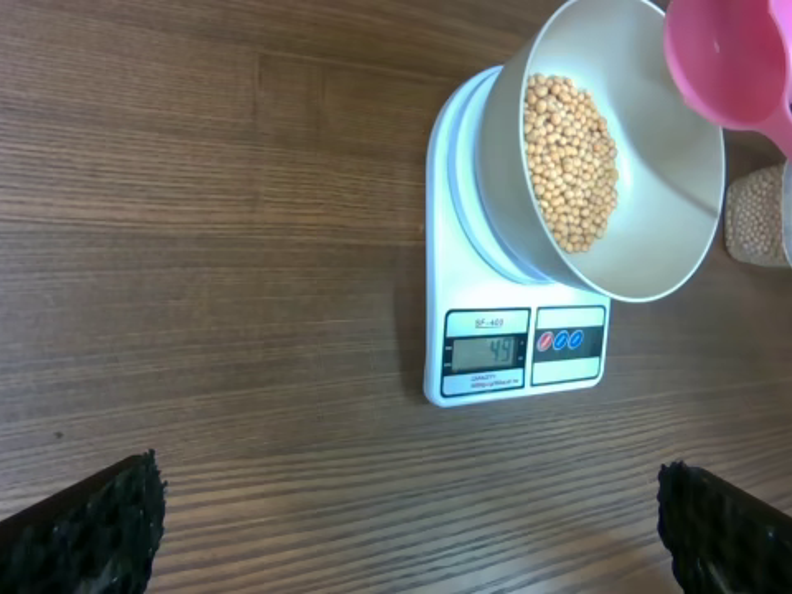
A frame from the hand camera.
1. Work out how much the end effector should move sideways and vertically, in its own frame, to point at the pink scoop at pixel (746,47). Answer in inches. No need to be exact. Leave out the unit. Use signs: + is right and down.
6, -3
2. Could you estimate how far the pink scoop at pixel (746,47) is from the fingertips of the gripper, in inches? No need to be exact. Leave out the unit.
10
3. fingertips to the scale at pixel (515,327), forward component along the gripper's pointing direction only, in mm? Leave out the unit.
236
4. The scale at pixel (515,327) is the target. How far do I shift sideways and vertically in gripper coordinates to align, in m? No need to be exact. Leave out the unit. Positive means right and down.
0.06, 0.10
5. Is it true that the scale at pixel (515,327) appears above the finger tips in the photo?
yes
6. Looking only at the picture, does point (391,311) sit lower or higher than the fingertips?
higher
